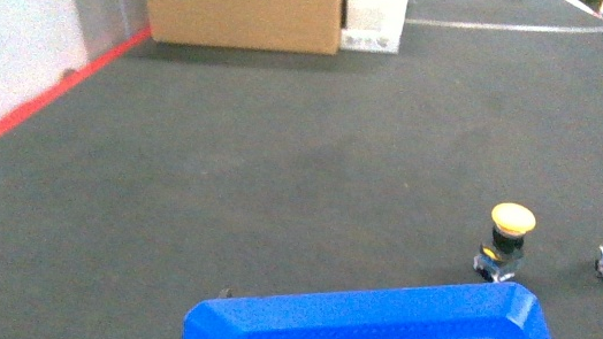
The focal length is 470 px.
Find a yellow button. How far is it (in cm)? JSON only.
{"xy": [514, 220], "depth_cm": 45.2}
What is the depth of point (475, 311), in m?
0.065
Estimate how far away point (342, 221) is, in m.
0.583
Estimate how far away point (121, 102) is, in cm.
88.4
